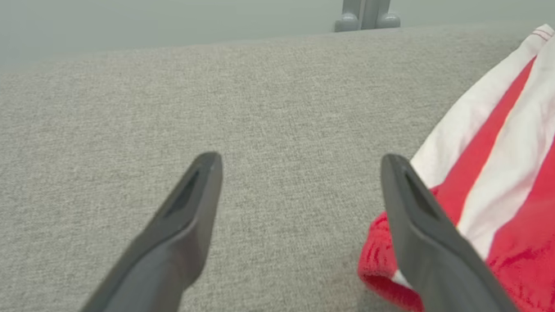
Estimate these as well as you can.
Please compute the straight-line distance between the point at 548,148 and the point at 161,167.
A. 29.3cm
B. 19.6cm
B. 19.6cm
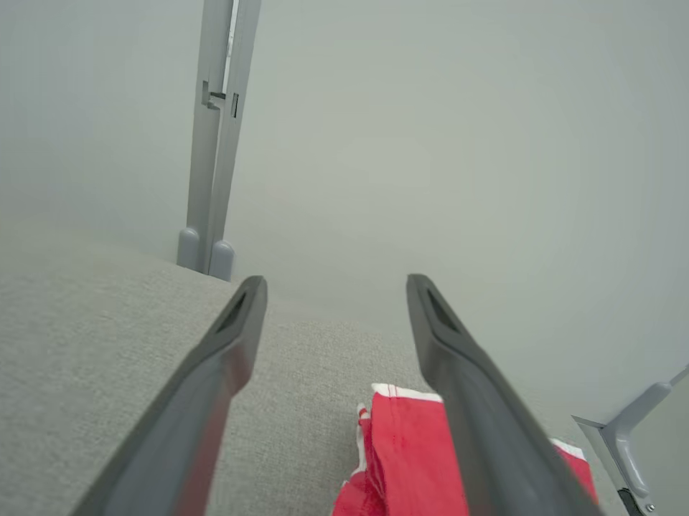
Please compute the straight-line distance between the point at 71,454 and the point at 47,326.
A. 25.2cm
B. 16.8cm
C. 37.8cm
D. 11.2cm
D. 11.2cm
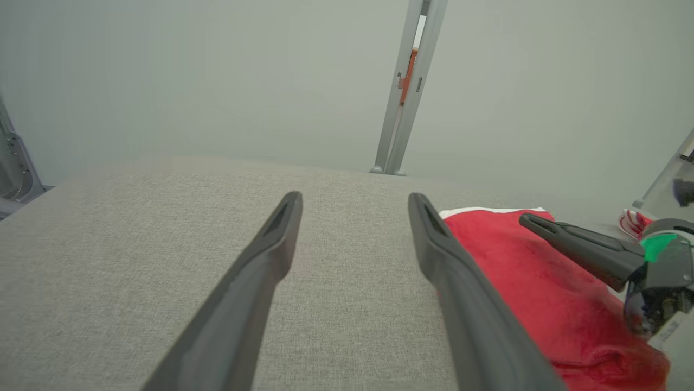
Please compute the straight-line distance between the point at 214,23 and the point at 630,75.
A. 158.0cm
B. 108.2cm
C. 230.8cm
B. 108.2cm
